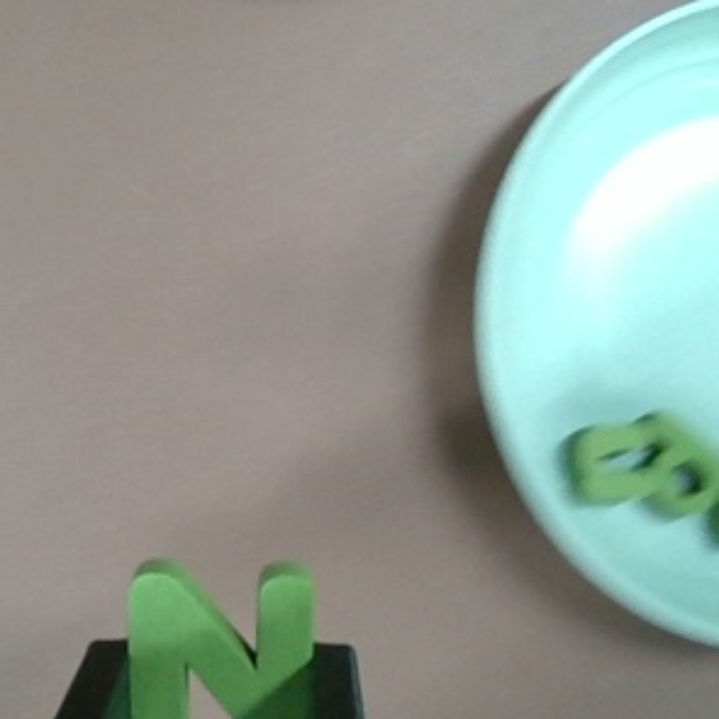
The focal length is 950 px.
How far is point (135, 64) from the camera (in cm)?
28.6
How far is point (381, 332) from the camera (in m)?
0.294
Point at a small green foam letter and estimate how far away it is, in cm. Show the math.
Pixel: (181, 637)
Edges: (131, 658), (311, 662)
Span in the image = √((311 - 131)² + (662 - 658)²) = 180 px
Real span ≈ 2.9 cm
Depth = focal length × real span / span in the image = 950 × 2.9 / 180 = 15.3 cm
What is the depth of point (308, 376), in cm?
29.1
